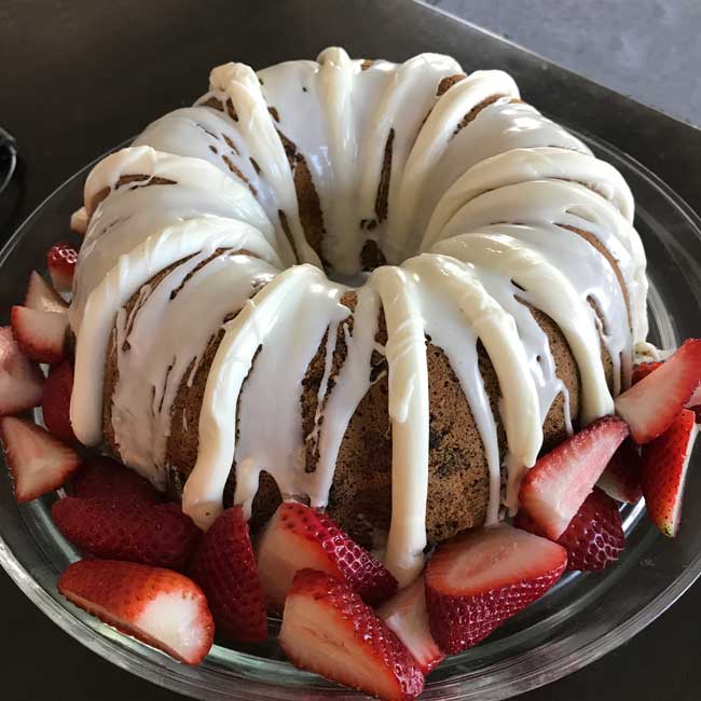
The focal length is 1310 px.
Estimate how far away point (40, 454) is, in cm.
51.5
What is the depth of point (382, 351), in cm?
46.1
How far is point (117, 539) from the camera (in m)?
0.47
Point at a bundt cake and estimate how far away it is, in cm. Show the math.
Pixel: (354, 294)
Opposite edges: (73, 320), (643, 269)
Size in pixels = sqrt((643 - 73)^2 + (320 - 269)^2) = 572 px
True size: about 21.2 cm
Depth = focal length * true size / size in pixels = 1310 * 21.2 / 572 = 48.6 cm
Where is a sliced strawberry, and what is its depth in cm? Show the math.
Pixel: (143, 604)
Opposite edges: (67, 569), (214, 636)
Size in pixels = sqrt((214 - 67)^2 + (636 - 569)^2) = 162 px
True size: about 5.6 cm
Depth = focal length * true size / size in pixels = 1310 * 5.6 / 162 = 45.3 cm
